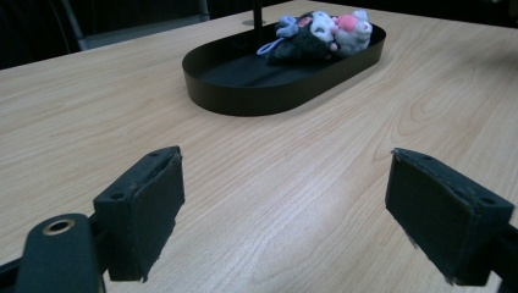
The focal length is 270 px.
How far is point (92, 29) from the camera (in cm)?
153.3
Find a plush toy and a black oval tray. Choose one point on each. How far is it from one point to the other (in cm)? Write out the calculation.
Plush toy: pixel (353, 28), depth ≈ 32.2 cm
Black oval tray: pixel (225, 77), depth ≈ 32.5 cm
Offset in the image plane ≈ 16.7 cm
Depth offset = 32.5 - 32.2 = 0.3 cm
Total distance = √(offset in the image plane² + depth offset²) = √(16.7² + 0.3²) = 16.7 cm
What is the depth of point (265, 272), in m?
0.138
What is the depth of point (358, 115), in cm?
25.3
